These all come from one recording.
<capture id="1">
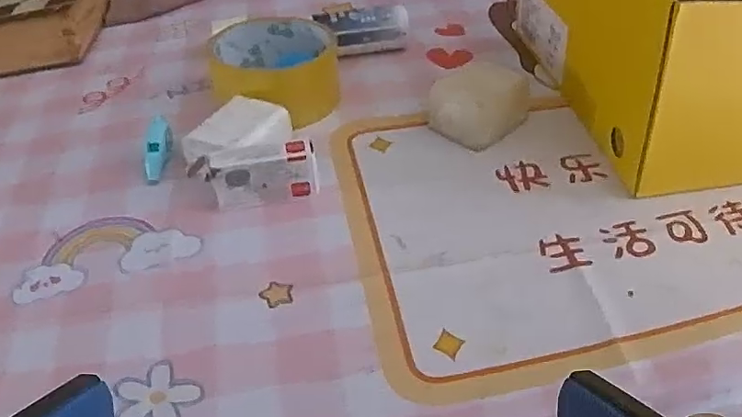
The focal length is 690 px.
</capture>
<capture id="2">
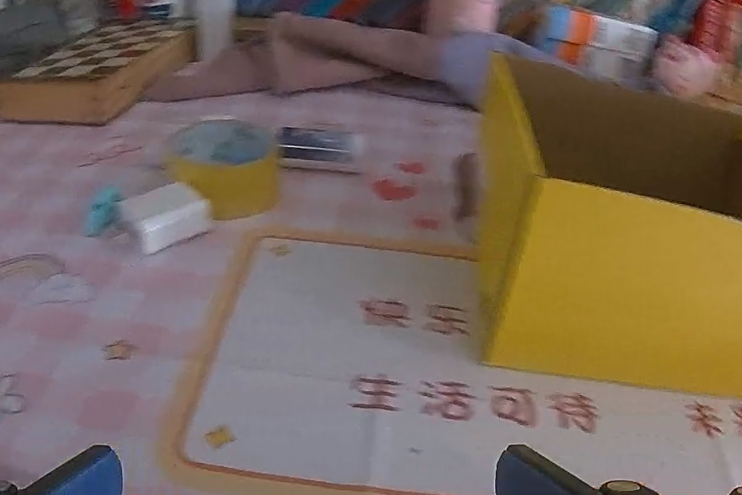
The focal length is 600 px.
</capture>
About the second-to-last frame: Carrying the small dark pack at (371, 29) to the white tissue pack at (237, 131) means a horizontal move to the left in the frame.
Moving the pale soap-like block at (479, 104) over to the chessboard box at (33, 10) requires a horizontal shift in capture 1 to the left.
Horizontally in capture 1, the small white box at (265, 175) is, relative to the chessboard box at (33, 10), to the right.
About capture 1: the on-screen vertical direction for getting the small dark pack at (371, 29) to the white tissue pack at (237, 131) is down
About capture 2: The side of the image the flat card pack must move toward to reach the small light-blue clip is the left.
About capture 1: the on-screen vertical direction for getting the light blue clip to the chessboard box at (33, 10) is up
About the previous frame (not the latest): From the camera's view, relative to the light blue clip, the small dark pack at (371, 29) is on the right.
